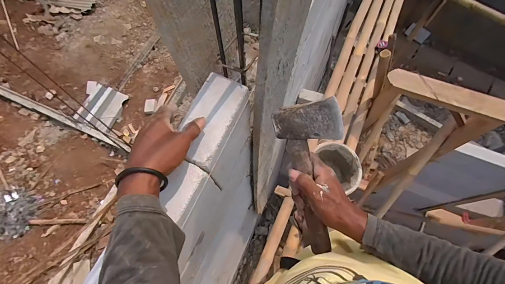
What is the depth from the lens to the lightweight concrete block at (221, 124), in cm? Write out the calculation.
Edge pixels: (239, 83), (199, 167)
True size across the view ≈ 18.2 cm
Apparent size = √((239 − 199)² + (167 − 83)²) = 93 px
Focal length ≈ 260 px
Depth = focal length × true size ÷ apparent size = 260 × 18.2 ÷ 93 = 50.9 cm
